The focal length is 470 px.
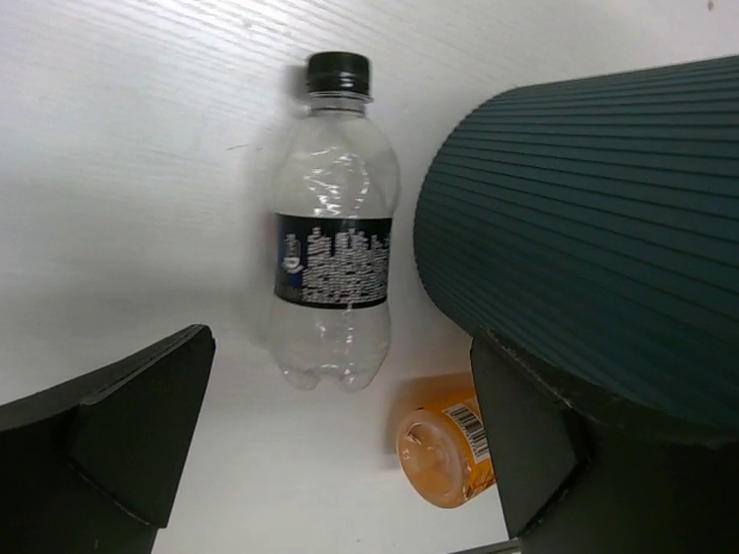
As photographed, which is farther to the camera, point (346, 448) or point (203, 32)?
point (346, 448)

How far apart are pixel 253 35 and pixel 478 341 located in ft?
0.553

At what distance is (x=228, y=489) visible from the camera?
291 mm

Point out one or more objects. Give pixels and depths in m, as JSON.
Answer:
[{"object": "orange bottle", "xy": [448, 441], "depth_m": 0.286}, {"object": "dark-labelled bottle", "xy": [335, 262], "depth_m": 0.204}, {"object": "bench", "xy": [126, 173], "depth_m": 0.206}]

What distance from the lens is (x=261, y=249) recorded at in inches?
9.71

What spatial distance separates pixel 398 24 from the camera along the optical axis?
23.8 cm

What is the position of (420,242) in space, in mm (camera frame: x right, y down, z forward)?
(30, -21, 282)

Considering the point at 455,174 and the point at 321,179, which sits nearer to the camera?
the point at 321,179

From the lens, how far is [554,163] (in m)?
0.196

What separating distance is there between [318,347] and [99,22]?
0.163m

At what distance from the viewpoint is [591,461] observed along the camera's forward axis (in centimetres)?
7.3

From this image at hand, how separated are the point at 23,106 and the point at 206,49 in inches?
3.04

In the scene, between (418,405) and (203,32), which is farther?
(418,405)

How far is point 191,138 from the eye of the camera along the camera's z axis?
8.40 inches

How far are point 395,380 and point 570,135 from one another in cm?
19.1

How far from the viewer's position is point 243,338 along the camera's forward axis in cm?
26.0

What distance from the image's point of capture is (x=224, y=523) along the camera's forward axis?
299mm

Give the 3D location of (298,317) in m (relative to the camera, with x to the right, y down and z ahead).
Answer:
(-0.032, 0.019, 0.213)
